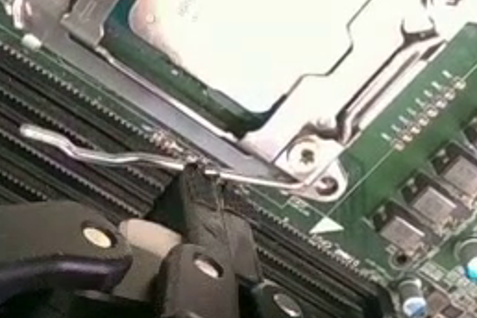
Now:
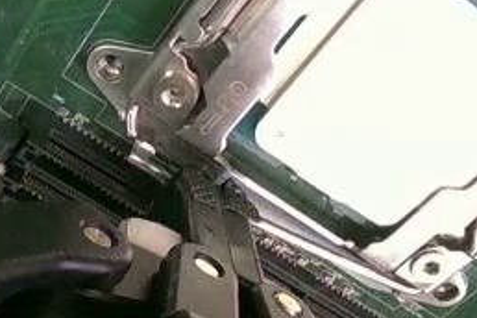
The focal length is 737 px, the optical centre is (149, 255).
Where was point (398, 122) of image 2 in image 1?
[257, 7]
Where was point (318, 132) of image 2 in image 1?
[186, 17]
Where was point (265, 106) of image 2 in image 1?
out of view
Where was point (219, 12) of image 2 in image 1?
out of view
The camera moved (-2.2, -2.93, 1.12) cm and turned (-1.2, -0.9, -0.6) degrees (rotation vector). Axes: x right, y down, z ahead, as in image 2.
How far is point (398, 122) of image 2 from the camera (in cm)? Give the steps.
Same point in image 1: (257, 7)
Lens distortion: small
Corrected for the turn = (257, 7) rotated by (1.2, 0.9, 0.6) degrees = (272, -10)
Disparity in y = -10 − 122 = -132 px
Pixels from centre = -10 − 255 = -265 px
Depth = (focal length × move down − pixels from centre × move ahead) / disparity = (737 × (-2.93) − (-265) × 1.12) / (-132) = (-2159.41 − (-296.8)) / (-132) = -1862.61 / (-132) = 14.1 cm
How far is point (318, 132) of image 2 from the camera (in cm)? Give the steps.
Same point in image 1: (186, 17)
Lens distortion: small
Corrected for the turn = (186, 17) rotated by (1.2, 0.9, 0.6) degrees = (201, 0)
Disparity in y = 0 − 132 = -132 px
Pixels from centre = 0 − 255 = -255 px
Depth = (focal length × move down − pixels from centre × move ahead) / disparity = (737 × (-2.93) − (-255) × 1.12) / (-132) = (-2159.41 − (-285.6)) / (-132) = -1873.81 / (-132) = 14.2 cm
